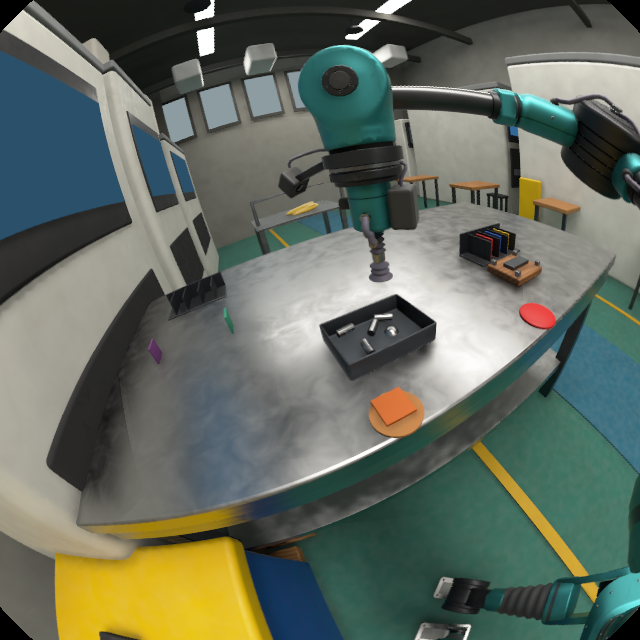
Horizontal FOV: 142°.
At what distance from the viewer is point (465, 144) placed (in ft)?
11.294

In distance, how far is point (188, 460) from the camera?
33.3 cm

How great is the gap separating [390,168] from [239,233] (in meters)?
5.583

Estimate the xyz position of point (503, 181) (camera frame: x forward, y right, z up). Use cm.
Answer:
(312.7, 306.3, 231.2)

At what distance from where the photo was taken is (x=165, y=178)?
5.610ft

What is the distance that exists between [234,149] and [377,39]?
3.997m

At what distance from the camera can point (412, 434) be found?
0.317 m

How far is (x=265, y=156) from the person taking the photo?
14.873 feet

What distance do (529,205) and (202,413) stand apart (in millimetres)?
3800

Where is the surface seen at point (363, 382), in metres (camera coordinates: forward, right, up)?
(0.406, 0.070, -0.101)

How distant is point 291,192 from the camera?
0.248 m

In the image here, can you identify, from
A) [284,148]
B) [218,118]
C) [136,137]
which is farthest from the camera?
[284,148]

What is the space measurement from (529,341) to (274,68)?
6286 millimetres

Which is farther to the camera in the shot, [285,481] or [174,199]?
[174,199]

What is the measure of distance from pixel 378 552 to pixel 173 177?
11.662ft

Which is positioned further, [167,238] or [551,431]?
[167,238]

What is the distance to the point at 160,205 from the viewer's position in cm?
146.7

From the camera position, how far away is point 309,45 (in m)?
3.128

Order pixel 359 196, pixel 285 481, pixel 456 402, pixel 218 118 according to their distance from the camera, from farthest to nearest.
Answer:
pixel 218 118 > pixel 456 402 > pixel 285 481 > pixel 359 196

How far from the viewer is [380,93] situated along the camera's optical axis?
0.428 ft

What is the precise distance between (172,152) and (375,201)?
3.347 meters

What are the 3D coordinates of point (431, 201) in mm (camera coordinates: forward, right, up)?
(4974, 2474, 2630)

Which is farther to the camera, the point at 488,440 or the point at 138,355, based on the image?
the point at 488,440
